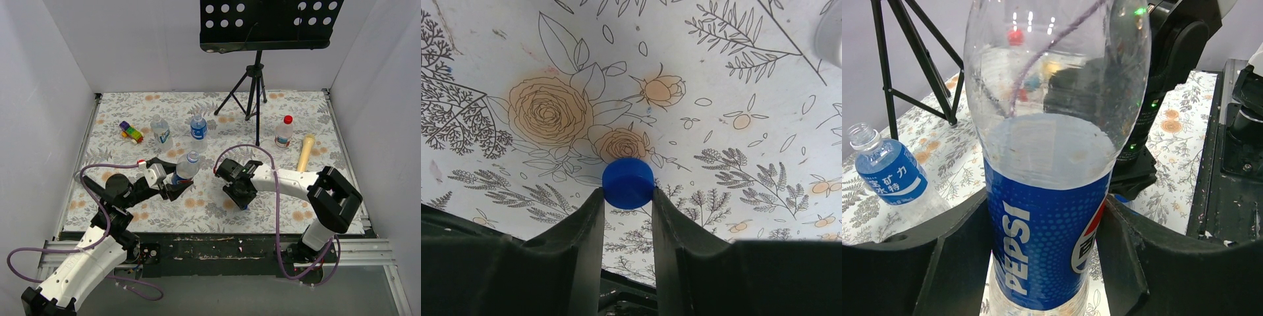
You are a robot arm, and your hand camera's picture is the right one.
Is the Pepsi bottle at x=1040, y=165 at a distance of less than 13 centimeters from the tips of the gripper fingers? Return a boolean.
true
